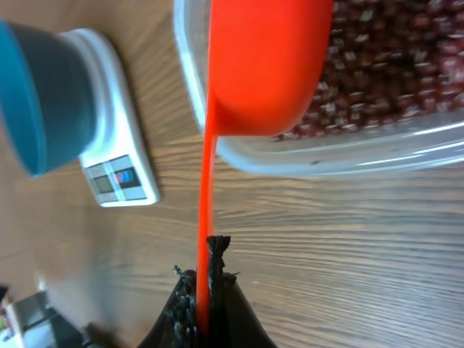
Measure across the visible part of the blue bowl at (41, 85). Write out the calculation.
Physical span ≈ 13.9 cm
Opposite edges: (22, 25), (65, 164)
Span in the image = √((65 − 22)² + (164 − 25)²) = 145 px
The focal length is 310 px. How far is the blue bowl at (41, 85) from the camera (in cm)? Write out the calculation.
Distance = focal length × physical span / span in the image = 310 × 13.9 / 145 = 29.7 cm
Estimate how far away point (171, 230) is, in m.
0.37
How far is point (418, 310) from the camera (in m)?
0.19
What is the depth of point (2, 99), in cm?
39.1
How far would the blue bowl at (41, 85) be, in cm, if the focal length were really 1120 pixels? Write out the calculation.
Distance = focal length × physical span / span in the image = 1120 × 13.9 / 145 = 107.4 cm
